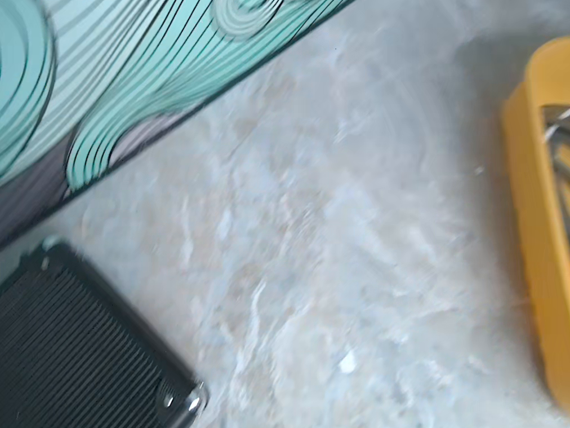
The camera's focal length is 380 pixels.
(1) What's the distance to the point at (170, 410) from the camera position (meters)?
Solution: 0.28
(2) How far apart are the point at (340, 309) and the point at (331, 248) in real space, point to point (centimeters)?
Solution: 6
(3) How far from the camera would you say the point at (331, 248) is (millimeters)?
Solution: 410
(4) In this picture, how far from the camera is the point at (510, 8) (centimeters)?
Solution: 54
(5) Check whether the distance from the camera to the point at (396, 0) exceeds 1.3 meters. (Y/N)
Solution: N
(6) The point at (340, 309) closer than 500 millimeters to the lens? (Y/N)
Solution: Y
